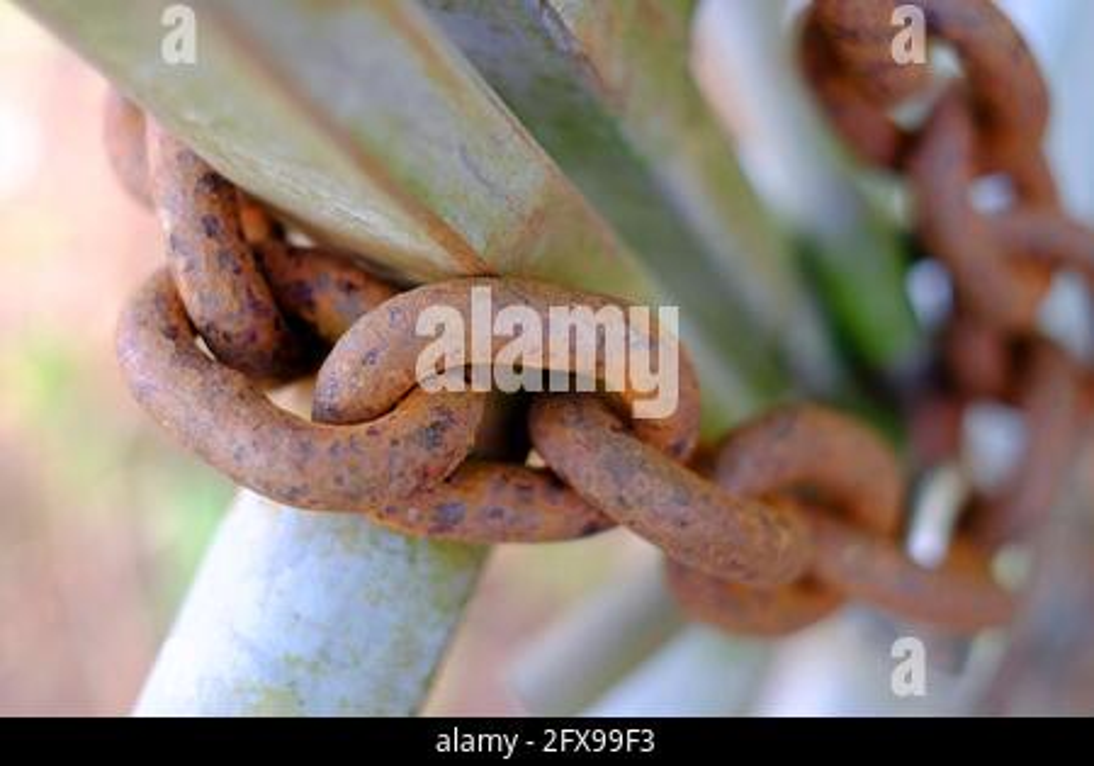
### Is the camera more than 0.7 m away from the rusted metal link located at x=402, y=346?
No

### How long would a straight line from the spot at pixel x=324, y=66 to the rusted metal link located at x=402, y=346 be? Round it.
I'd say 0.06 m.

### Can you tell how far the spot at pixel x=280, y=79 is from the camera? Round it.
The depth is 0.29 m.

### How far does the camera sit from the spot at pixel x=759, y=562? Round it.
Somewhere near 0.37 m.

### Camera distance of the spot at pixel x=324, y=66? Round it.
The depth is 0.29 m.

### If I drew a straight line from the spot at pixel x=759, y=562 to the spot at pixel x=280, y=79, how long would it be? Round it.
My estimate is 0.13 m.

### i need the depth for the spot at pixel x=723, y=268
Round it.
About 0.43 m.

